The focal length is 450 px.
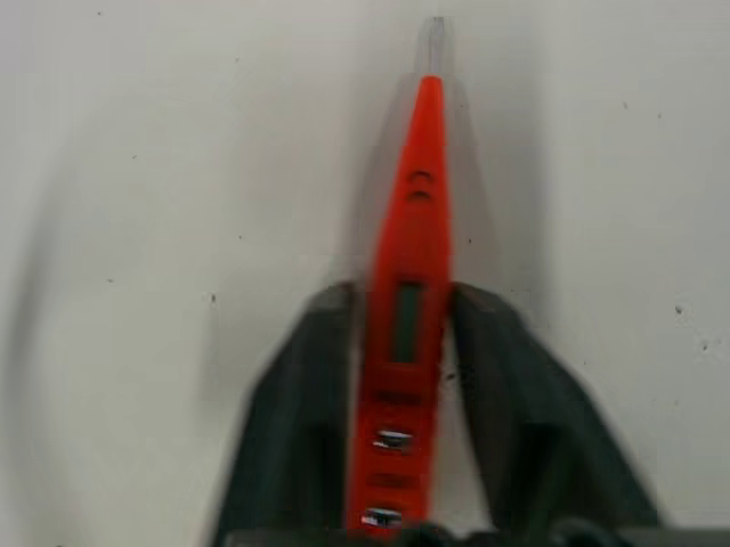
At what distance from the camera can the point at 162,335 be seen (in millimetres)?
106

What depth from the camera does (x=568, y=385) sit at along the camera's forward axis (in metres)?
0.069

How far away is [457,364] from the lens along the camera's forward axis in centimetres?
9.2

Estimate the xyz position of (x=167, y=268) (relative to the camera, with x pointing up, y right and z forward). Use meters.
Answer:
(0.001, -0.047, 0.107)

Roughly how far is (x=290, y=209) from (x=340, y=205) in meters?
0.012

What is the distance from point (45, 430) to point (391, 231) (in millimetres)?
93

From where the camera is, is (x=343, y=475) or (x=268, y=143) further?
(x=268, y=143)

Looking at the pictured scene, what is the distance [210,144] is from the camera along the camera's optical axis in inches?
4.23

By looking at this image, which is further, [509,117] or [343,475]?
[509,117]

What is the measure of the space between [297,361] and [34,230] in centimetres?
8.2

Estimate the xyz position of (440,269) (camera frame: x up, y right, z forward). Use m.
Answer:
(0.001, 0.015, 0.090)

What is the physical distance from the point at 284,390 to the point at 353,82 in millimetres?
73

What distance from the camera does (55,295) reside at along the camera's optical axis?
0.353 feet

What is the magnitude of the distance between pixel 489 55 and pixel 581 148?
30mm

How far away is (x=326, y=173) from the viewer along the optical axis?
0.349ft

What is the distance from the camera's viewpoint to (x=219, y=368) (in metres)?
0.105

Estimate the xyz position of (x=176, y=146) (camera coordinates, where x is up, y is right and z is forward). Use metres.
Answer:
(0.031, -0.045, 0.108)

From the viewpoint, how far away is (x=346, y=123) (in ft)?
0.348

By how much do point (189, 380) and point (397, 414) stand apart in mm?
50

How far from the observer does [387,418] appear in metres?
0.091

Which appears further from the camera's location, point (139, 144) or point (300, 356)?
point (139, 144)
